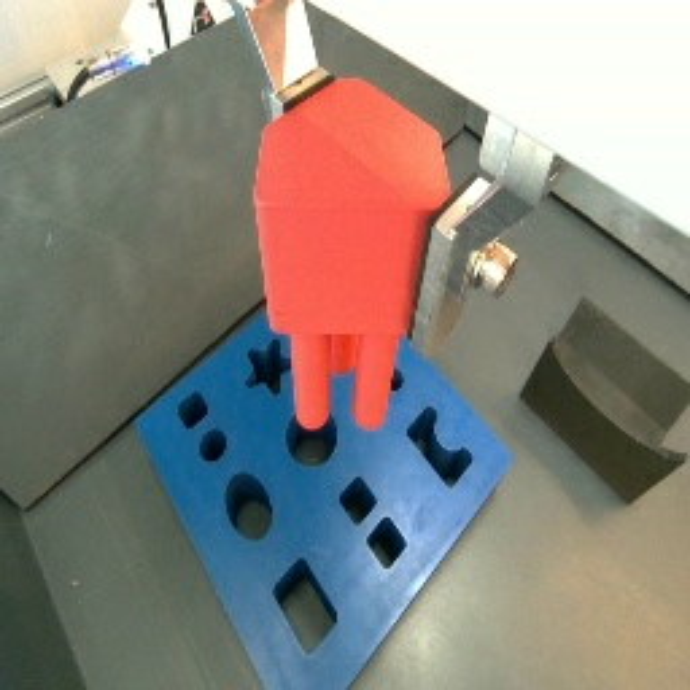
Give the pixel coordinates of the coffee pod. Coffee pod not visible
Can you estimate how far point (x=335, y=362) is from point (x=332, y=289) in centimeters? 7.0
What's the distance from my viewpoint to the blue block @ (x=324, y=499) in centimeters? 33.1
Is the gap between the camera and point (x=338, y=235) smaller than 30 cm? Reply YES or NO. YES
